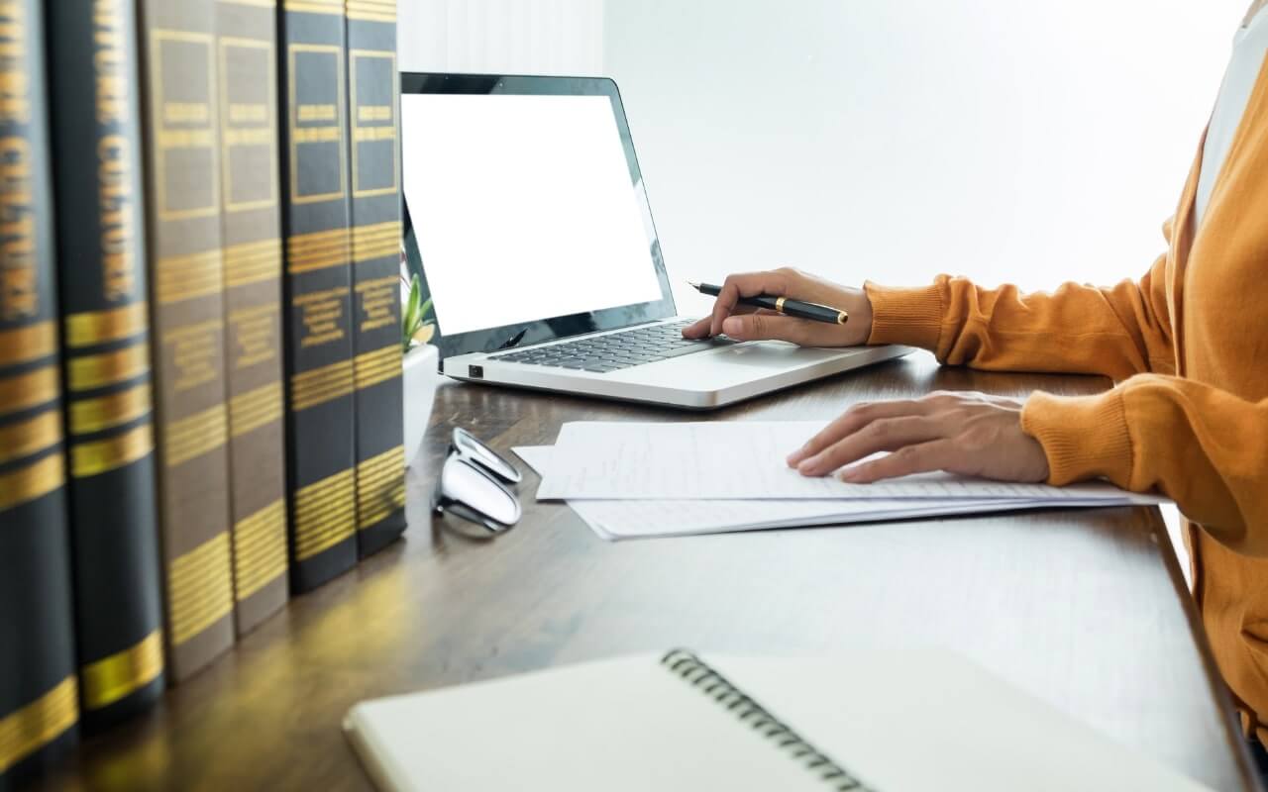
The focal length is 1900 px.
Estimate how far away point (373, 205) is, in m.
0.992
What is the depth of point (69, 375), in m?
0.848
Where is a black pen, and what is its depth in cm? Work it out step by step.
Position in the image: (783, 306)
Opposite edges: (687, 281), (848, 320)
Size in the image = √((848 − 687)² + (320 − 281)²) = 166 px
Real size ≈ 13.0 cm
Depth = focal length × real size / size in the image = 1900 × 13.0 / 166 = 148.8 cm
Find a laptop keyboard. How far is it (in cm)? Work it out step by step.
Position in the image: (614, 349)
Opposite edges: (489, 355), (730, 340)
Size in the image = √((730 − 489)² + (355 − 340)²) = 241 px
Real size ≈ 18.8 cm
Depth = focal length × real size / size in the image = 1900 × 18.8 / 241 = 148.2 cm
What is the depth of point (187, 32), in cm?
87.3
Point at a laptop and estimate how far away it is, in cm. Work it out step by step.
Position in the image: (561, 251)
Opposite edges: (401, 107), (732, 403)
Size in the image = √((732 − 401)² + (403 − 107)²) = 444 px
Real size ≈ 36.0 cm
Depth = focal length × real size / size in the image = 1900 × 36.0 / 444 = 154.1 cm
